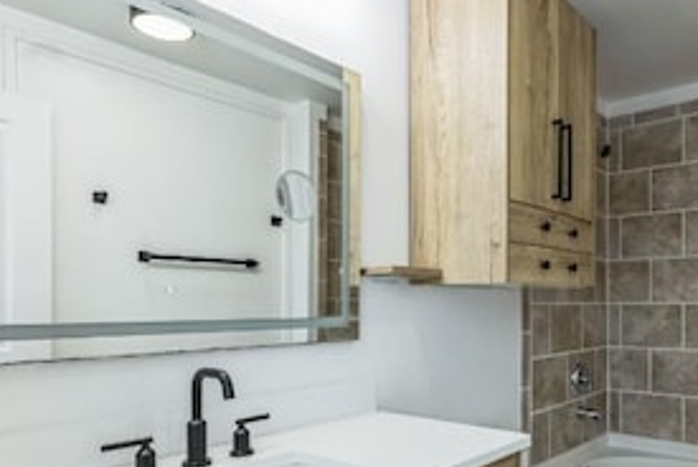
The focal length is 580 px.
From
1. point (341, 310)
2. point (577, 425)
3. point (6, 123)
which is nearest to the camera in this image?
point (6, 123)

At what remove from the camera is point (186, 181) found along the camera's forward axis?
1503 millimetres

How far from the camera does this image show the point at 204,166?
1.54 m

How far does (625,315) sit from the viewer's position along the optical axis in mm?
2975

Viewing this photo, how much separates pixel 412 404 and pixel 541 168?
2.92 feet

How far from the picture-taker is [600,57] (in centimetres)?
266

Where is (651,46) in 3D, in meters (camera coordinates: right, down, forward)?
(1.38, -0.83, 2.47)

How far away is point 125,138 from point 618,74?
2383 mm

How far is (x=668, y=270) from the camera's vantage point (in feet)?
9.26

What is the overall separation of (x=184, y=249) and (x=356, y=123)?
25.6 inches

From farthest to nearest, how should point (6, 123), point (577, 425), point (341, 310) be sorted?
point (577, 425), point (341, 310), point (6, 123)

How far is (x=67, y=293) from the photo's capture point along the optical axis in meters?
1.29

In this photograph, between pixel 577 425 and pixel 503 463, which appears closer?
pixel 503 463

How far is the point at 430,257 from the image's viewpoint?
186 centimetres

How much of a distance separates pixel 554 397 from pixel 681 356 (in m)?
0.79

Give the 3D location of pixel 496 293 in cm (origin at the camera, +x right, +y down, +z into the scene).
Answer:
(63, 25, 229)

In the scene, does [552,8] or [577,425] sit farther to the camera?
[577,425]

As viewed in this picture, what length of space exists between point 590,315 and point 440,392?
133 cm

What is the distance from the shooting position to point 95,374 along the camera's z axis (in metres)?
1.30

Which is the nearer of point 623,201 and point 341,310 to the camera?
point 341,310

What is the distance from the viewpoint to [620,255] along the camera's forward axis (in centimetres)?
303

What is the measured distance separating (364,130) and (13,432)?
1.17 metres

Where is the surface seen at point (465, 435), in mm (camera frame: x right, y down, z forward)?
(317, 530, 1434)
